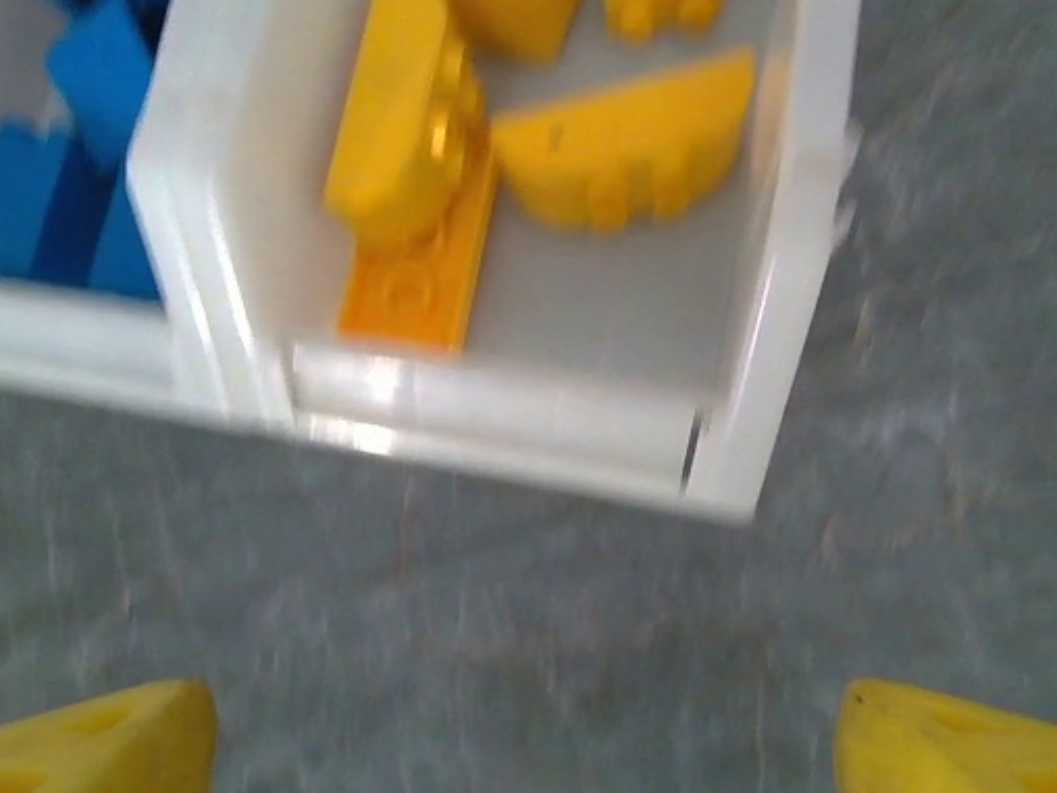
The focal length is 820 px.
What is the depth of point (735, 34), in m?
0.221
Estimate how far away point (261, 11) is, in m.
0.157
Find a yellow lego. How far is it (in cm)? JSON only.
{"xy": [643, 148], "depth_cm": 18.6}
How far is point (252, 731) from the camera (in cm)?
21.1
